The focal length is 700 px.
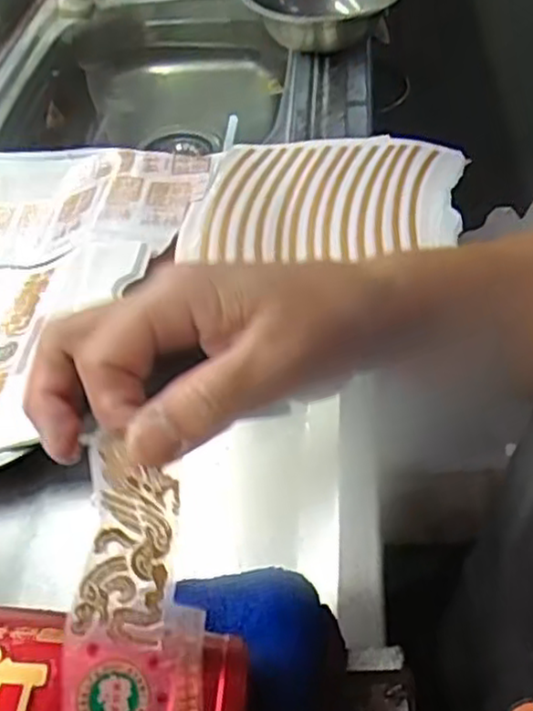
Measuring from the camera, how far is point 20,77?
881 mm

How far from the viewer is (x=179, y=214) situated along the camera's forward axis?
0.573 m

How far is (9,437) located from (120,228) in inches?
7.87

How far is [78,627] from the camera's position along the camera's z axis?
20.7 cm

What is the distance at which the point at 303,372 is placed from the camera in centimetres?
24.0

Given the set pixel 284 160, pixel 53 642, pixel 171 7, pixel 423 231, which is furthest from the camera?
pixel 171 7

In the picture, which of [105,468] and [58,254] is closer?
[105,468]

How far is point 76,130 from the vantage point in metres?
0.961

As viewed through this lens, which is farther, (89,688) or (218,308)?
(218,308)

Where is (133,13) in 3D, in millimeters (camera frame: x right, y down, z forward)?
(-165, -431, 961)

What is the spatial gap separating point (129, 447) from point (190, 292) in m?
0.056

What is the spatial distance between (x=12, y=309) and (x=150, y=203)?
0.452ft

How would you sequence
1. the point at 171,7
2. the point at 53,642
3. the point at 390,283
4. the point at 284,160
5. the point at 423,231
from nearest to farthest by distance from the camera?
the point at 53,642
the point at 390,283
the point at 423,231
the point at 284,160
the point at 171,7

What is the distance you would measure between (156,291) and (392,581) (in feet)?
0.702

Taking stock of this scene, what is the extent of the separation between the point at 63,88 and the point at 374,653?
32.95 inches

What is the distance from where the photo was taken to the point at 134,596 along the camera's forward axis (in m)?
0.219

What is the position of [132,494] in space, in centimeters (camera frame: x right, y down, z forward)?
(-4.3, 4.5, 22.7)

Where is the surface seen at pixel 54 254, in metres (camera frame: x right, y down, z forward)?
(-0.163, -0.076, 0.571)

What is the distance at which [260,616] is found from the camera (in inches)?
11.38

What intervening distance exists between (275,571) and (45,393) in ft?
0.409

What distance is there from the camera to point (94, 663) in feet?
0.673

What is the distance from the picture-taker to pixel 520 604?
289 mm

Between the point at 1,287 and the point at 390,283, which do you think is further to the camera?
the point at 1,287
